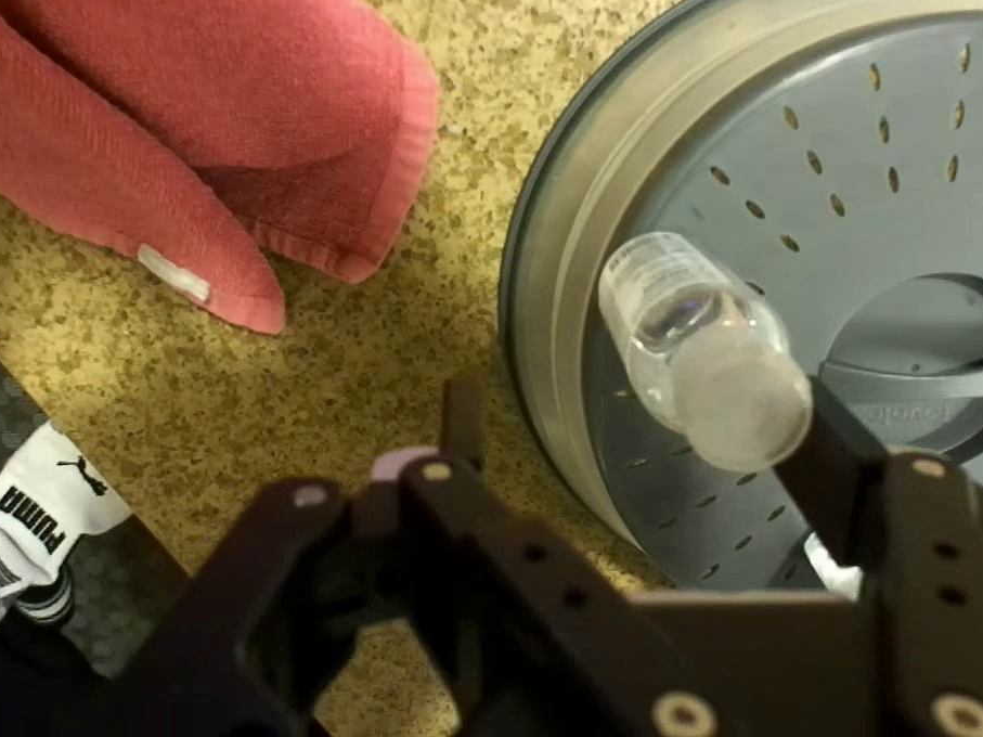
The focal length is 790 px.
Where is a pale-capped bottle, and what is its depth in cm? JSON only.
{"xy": [693, 336], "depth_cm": 16.1}
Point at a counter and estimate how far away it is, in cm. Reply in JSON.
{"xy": [282, 411], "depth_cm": 34.1}
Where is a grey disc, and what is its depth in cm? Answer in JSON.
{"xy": [943, 227], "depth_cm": 23.1}
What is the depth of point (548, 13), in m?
0.291
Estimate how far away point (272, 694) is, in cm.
8.5
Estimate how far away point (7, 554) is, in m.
0.519
